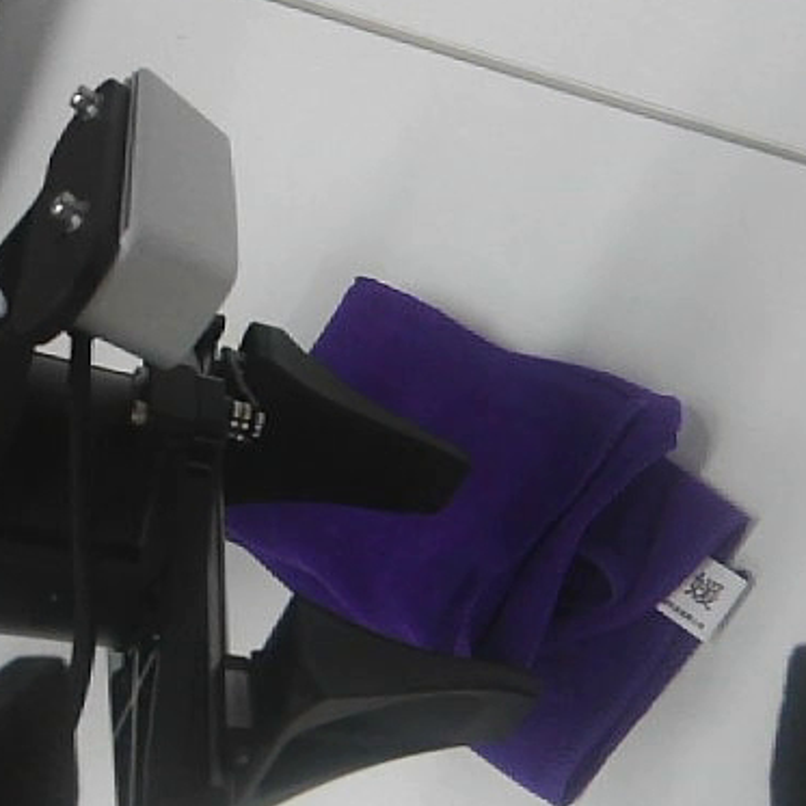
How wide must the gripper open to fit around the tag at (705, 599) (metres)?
0.018 metres.

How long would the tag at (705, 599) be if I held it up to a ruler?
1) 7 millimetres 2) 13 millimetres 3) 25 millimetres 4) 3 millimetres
3) 25 millimetres

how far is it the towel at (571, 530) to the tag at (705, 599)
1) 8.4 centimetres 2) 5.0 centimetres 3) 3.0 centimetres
2) 5.0 centimetres

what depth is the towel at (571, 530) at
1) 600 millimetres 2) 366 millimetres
2) 366 millimetres

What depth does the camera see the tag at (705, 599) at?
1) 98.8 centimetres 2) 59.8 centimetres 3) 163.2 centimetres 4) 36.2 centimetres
4) 36.2 centimetres

